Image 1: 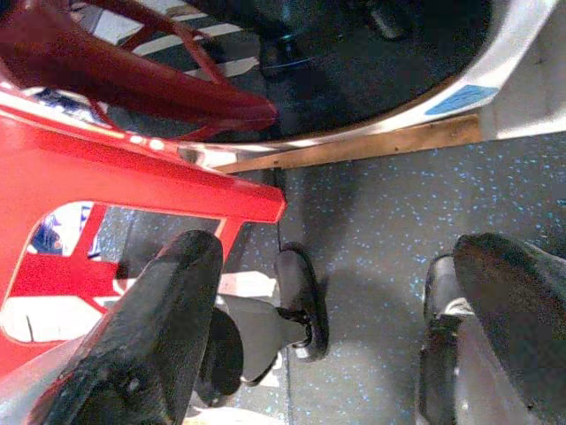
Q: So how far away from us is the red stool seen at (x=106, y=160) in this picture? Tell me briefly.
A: Depth: 39.6 centimetres.
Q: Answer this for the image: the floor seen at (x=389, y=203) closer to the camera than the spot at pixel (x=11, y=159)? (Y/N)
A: N
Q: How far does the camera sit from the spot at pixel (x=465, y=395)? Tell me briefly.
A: The camera is 19.3 centimetres from the spot at pixel (x=465, y=395).
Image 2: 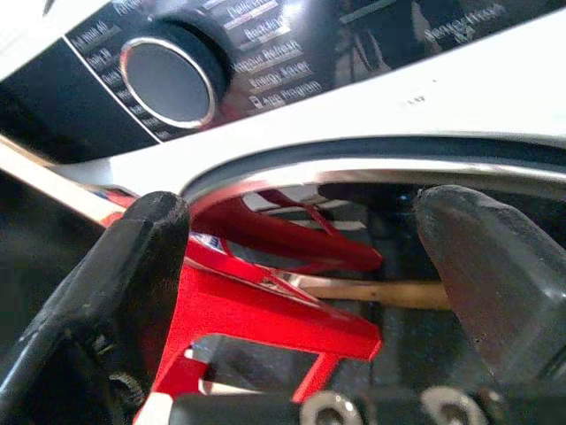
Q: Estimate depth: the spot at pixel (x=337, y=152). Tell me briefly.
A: That's 17.8 centimetres.
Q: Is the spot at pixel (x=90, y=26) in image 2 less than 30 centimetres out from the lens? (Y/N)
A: Y
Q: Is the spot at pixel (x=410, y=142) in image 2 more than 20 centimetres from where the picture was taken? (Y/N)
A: N
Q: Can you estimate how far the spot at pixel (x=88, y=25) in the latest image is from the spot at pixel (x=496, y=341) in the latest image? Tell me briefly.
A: Looks like 19.6 centimetres.
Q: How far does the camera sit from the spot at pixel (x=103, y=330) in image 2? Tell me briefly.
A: The camera is 5.6 centimetres from the spot at pixel (x=103, y=330) in image 2.
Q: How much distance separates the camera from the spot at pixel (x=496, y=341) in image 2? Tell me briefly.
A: It's about 7.1 centimetres away.
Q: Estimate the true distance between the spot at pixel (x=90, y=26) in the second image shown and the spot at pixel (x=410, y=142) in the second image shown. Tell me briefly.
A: They're about 15.7 centimetres apart.
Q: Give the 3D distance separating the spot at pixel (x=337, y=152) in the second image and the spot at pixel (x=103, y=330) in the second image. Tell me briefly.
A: Roughly 14.2 centimetres.
